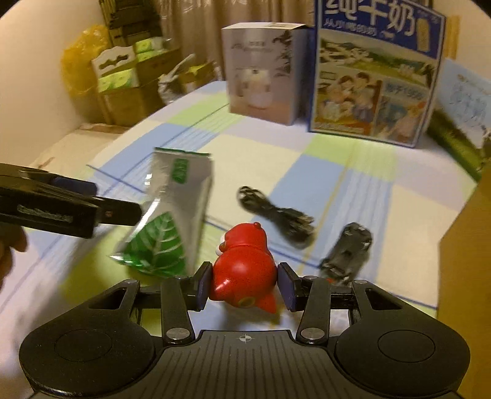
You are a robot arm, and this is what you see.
Input: If someone behind the camera can't find the foil pouch, should I say check to the left or right of the red toy? Return JSON.
Output: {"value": "left"}
Input: To pass between the foil pouch and the red toy without going around either, which side of the foil pouch should the fingers skim past, left or right? Return JSON.
Output: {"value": "right"}
Input: To make 'the foil pouch is ___ the camera than the red toy' false, which would you put in the blank, closer to or farther from? Return JSON.
Output: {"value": "closer to"}
Input: Would it be accurate to say the red toy is farther from the camera than the foil pouch? Return JSON.
Output: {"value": "no"}
